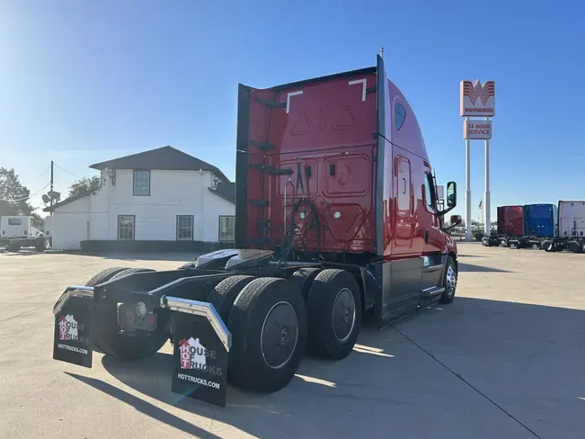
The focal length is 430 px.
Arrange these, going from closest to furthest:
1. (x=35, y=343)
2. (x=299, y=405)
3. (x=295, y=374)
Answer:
(x=299, y=405)
(x=295, y=374)
(x=35, y=343)

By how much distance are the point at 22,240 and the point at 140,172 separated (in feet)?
34.0

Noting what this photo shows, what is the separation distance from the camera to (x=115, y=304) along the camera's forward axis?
169 inches

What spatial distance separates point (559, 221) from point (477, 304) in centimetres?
2797

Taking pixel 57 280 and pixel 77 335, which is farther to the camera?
pixel 57 280

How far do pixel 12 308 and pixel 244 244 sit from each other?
509cm

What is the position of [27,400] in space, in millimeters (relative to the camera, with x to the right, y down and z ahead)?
(-2390, 1632, 3882)

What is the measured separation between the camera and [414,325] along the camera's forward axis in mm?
7187

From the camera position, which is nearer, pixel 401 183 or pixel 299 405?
pixel 299 405

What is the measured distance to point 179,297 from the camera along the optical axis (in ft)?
13.7

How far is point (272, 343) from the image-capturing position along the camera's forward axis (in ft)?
13.0

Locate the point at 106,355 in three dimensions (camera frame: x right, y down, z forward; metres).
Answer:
(-2.25, 1.65, 5.21)

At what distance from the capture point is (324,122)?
21.7ft

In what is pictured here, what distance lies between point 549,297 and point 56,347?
34.4 ft

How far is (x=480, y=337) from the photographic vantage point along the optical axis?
6379 mm

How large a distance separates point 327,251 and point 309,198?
2.85 ft

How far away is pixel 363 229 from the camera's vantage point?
622 cm

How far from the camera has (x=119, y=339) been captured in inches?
182

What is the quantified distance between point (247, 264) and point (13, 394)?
8.54ft

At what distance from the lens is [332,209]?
254 inches

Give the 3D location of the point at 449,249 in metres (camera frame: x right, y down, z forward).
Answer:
(3.29, 0.63, 8.99)

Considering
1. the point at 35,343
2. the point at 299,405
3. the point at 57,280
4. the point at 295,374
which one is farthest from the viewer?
the point at 57,280

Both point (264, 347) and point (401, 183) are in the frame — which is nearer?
point (264, 347)
